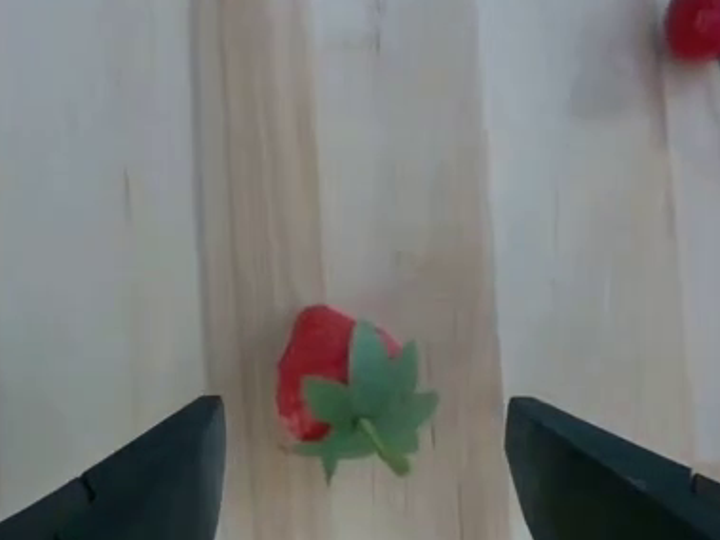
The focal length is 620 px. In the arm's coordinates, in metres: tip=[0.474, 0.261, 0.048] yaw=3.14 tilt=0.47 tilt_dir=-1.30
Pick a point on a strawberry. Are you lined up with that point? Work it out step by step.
Strawberry: pixel (354, 411)
Spot straight below the gripper: (390, 416)
Gap right in the image ≈ -0.007 m
Gap up in the image ≈ 0.001 m
Image right, in the arm's axes = (cos(yaw), sin(yaw)) = (cos(3.14), sin(3.14)) = (-1.000, 0.002)
Image up, in the arm's axes = (-sin(yaw), cos(yaw)) = (-0.002, -1.000)
Move = gap right × image right + gap up × image up = -0.007 × (-1.000, 0.002) + 0.001 × (-0.002, -1.000) = (0.007, -0.001) m
New position = tip + move = (0.474, 0.261) + (0.007, -0.001) = (0.481, 0.260) m
Length of the move = √(0.007² + (-0.001)²) = 0.007 m
Lined up (within 0.02 m)? 0.007 < 0.02, so yes
